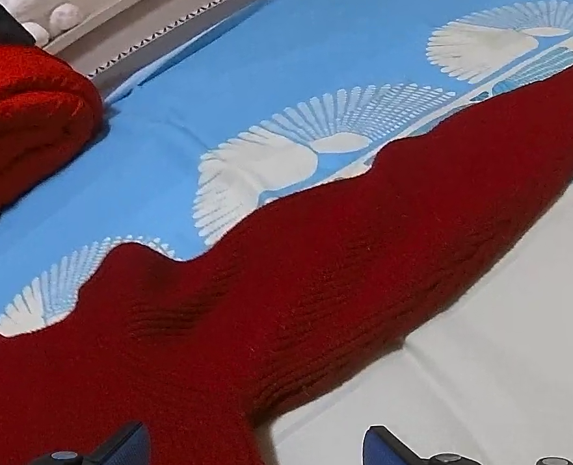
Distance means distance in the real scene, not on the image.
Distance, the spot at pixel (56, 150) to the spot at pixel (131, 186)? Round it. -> approximately 25 cm
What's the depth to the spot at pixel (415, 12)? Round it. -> approximately 64 cm
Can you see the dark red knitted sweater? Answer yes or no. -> yes
